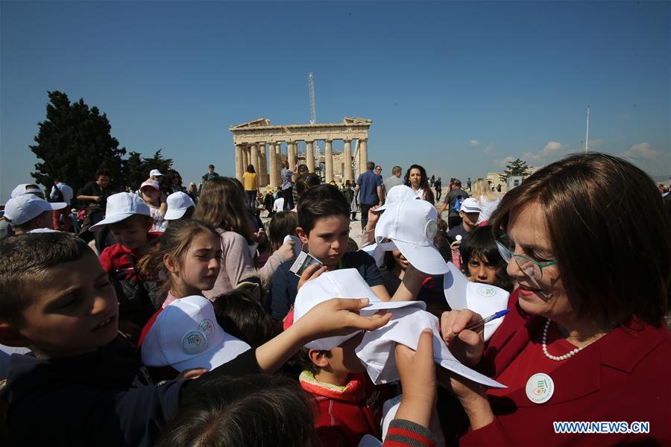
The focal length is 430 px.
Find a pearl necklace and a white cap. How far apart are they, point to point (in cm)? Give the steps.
Pearl necklace: pixel (551, 355), depth ≈ 80.9 cm
White cap: pixel (341, 290), depth ≈ 81.4 cm
Difference across the image ≈ 41.0 cm
Depth difference = 81.4 - 80.9 = 0.5 cm
Distance = √(difference across the image² + depth difference²) = √(41.0² + 0.5²) = 41.0 cm
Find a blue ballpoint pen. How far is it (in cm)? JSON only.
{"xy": [479, 323], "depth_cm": 84.1}
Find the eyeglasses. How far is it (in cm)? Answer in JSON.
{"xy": [523, 260], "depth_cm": 77.3}
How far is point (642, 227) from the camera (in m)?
0.70
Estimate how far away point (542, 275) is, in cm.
75.4
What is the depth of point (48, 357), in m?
0.82
